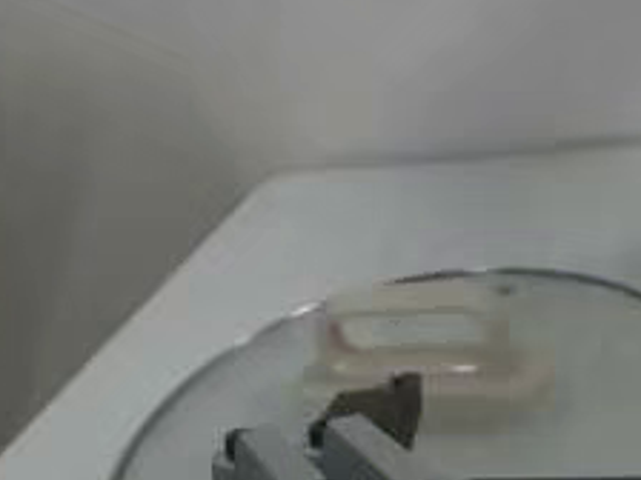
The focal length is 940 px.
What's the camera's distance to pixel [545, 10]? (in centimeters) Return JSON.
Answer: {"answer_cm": 70.2}
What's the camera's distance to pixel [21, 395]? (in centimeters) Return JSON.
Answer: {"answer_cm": 103.1}
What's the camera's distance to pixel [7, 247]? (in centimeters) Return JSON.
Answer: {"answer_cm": 95.7}
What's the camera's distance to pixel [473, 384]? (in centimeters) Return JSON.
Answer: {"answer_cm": 41.9}
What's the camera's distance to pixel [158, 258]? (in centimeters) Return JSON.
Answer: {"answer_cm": 91.2}
